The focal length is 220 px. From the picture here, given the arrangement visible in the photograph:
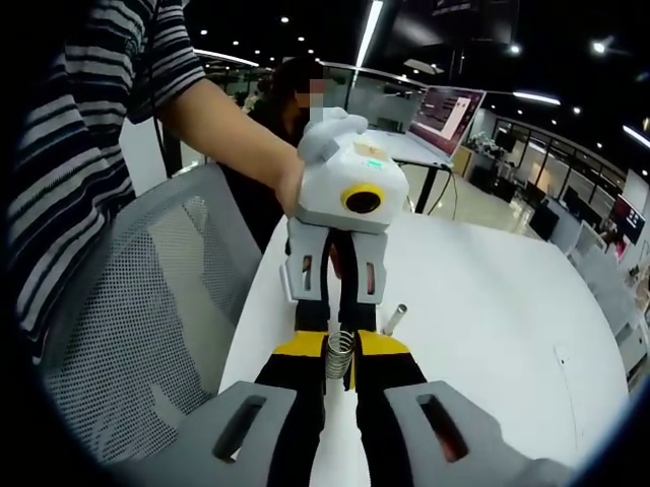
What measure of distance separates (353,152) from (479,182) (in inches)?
218.49

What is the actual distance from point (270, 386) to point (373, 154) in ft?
0.433

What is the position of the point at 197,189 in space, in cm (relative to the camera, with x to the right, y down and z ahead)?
(-17.2, -6.5, 22.9)

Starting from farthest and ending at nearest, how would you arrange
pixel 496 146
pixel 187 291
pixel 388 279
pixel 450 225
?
pixel 496 146 > pixel 450 225 > pixel 388 279 > pixel 187 291

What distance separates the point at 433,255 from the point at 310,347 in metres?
0.392

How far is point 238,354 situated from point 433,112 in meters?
0.819

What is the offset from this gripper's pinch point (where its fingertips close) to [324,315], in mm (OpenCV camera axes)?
(-10, -9, 20)

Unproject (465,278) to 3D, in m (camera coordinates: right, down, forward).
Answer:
(0.264, 0.076, 0.366)

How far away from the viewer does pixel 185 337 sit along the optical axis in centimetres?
18.3

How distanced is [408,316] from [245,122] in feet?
1.100

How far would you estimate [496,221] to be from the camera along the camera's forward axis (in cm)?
284.5

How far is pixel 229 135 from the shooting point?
20.4 centimetres

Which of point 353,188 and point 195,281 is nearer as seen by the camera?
point 353,188

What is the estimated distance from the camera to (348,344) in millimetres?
117

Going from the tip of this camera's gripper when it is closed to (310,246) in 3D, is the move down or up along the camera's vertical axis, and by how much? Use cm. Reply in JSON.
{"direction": "up", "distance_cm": 5.7}

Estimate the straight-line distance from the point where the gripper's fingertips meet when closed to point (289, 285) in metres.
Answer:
0.051

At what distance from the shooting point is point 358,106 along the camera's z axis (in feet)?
15.672

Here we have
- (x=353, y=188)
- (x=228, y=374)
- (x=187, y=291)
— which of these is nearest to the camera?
(x=353, y=188)

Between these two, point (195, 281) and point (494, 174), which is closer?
point (195, 281)

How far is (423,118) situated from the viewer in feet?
2.113

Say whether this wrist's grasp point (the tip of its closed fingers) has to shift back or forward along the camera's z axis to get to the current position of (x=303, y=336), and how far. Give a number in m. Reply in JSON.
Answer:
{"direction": "back", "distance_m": 0.020}

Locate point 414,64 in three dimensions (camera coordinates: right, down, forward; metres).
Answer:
(1.992, -4.281, 3.633)

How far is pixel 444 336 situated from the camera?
25.8 cm

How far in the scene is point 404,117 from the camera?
4.752m

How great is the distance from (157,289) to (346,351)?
19.9cm

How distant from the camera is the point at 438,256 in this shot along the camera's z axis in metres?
0.414
